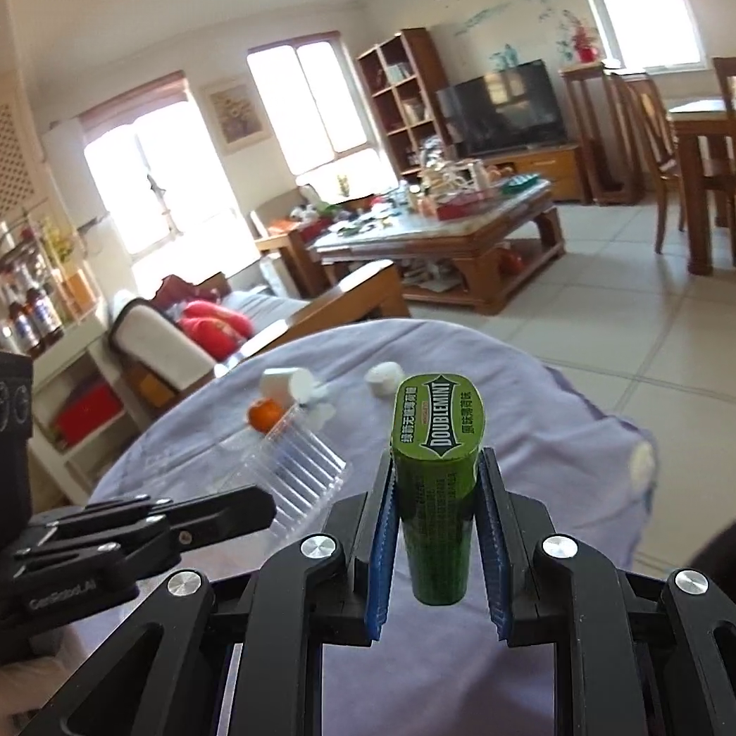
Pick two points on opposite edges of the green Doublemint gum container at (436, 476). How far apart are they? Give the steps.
Real size ≈ 1.9 cm
Opposite edges: (396, 484), (473, 493)
Size in pixels = √((473 − 396)² + (493 − 484)²) = 78 px
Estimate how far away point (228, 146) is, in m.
3.294
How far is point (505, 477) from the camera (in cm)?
28.0
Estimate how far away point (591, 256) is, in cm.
231.4
